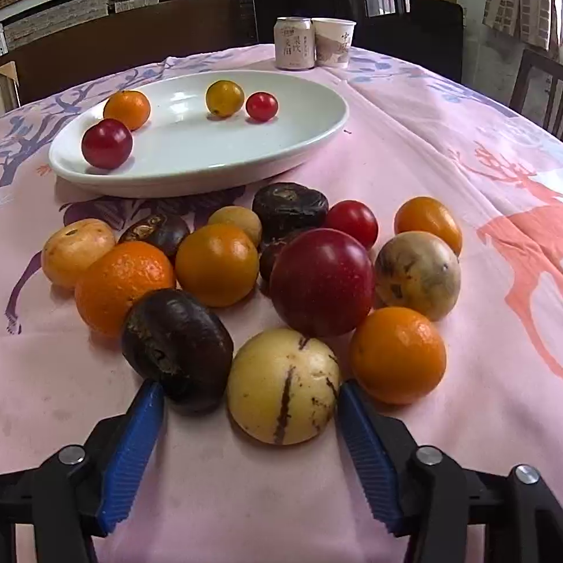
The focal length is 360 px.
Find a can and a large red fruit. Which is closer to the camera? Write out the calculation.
Can: at (294, 42), depth ≈ 44.3 cm
Large red fruit: at (320, 281), depth ≈ 11.4 cm
Depths: 11.4 < 44.3
Closer: large red fruit
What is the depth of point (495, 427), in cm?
10.6
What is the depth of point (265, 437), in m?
0.109
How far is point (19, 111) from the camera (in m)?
0.502
